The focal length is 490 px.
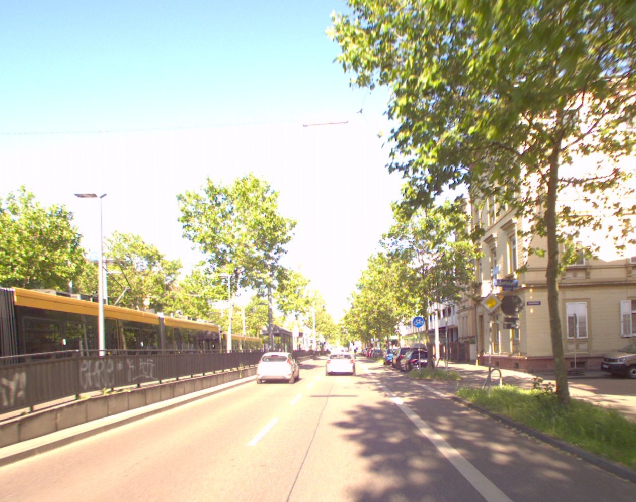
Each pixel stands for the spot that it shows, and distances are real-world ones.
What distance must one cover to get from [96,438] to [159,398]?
15.9 feet

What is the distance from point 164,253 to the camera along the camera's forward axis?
217 feet

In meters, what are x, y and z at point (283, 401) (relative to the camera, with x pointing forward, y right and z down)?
(13.62, -0.99, 4.28)

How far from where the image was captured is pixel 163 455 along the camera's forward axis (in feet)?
22.4

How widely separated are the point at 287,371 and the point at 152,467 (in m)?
14.8

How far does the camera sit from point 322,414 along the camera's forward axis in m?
11.0

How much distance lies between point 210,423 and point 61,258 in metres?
20.5

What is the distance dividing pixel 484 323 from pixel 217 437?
28106 mm

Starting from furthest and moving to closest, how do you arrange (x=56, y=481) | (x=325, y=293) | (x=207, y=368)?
(x=325, y=293), (x=207, y=368), (x=56, y=481)

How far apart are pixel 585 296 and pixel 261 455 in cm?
2368

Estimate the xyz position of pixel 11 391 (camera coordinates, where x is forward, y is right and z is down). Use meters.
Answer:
(7.67, -4.84, 2.20)

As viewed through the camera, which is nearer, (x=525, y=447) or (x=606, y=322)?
(x=525, y=447)

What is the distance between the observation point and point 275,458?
21.6ft

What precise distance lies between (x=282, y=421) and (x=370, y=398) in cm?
503

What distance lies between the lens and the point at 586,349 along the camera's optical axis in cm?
2459

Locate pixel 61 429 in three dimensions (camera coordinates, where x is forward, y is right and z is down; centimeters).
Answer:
(850, -460, 314)

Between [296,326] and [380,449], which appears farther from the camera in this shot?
[296,326]

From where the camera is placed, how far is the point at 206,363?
1819 cm

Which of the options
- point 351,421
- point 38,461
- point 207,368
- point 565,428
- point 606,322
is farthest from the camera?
point 606,322

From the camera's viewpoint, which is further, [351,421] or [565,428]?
[351,421]

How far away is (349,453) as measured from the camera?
264 inches

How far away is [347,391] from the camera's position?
54.8 feet

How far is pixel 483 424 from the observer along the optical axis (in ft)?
30.7
